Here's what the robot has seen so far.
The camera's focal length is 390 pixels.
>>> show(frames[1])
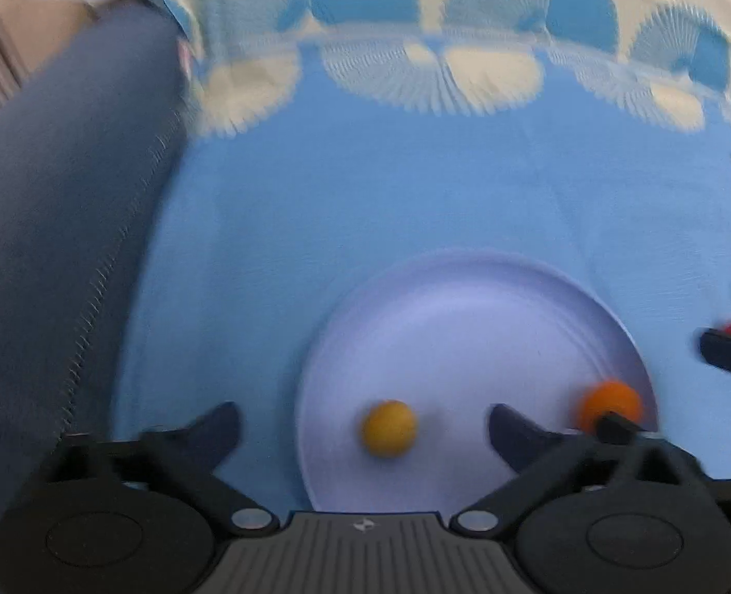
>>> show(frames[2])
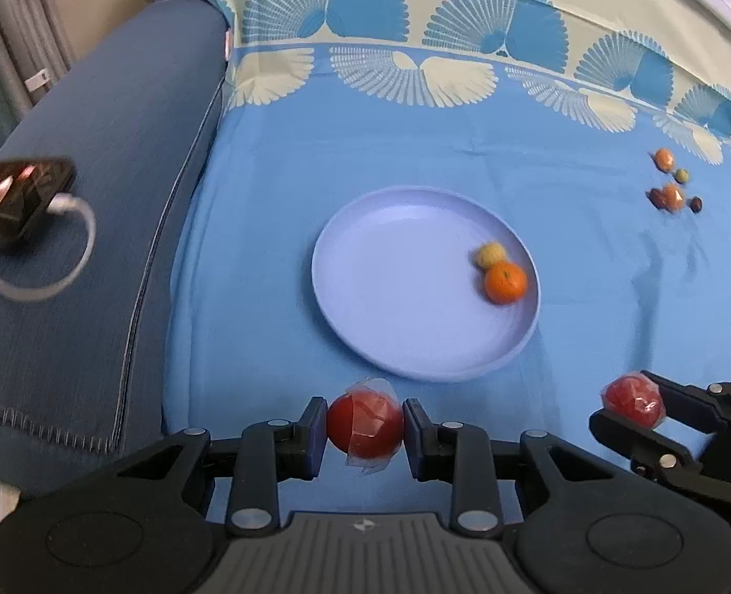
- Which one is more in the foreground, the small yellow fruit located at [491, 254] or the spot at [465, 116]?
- the small yellow fruit located at [491, 254]
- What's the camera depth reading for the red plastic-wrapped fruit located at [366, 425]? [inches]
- 5.0 inches
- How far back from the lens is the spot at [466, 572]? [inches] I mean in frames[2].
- 1.8 inches
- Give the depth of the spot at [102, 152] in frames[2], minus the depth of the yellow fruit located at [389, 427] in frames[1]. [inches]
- 2.3 inches
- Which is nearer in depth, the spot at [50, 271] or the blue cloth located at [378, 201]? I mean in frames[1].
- the spot at [50, 271]
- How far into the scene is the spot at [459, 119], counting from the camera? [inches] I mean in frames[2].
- 19.0 inches
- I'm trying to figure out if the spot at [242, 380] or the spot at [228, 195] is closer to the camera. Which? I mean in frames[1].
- the spot at [242, 380]
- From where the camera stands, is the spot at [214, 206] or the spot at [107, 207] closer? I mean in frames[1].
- the spot at [107, 207]
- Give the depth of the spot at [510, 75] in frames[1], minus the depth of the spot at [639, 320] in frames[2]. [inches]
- 2.3 inches
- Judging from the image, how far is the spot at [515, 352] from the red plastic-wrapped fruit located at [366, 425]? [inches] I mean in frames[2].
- 7.8 inches
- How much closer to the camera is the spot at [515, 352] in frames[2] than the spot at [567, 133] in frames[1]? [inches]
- 1.8 inches
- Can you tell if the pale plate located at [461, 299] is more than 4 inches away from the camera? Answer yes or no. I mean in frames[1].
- yes
